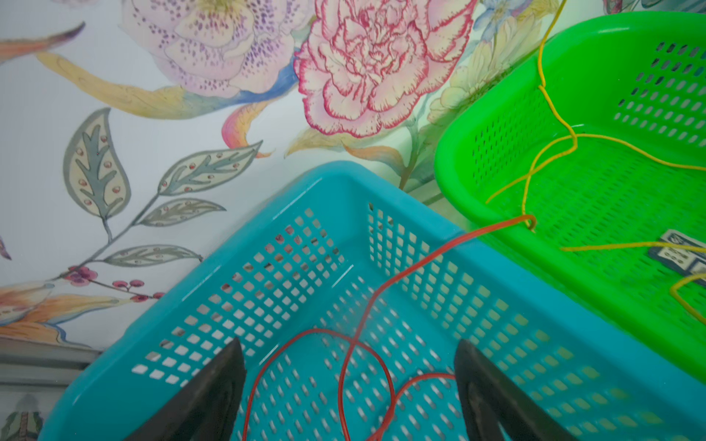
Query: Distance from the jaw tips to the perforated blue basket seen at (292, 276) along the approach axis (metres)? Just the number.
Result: 0.116
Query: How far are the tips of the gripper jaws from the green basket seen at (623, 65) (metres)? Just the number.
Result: 0.347
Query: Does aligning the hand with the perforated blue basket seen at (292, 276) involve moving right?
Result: No
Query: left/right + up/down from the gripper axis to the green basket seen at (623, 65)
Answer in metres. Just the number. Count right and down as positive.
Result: (0.260, -0.101)
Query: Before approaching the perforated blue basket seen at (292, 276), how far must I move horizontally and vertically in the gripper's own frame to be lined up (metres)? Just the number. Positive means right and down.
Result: (-0.052, 0.061)
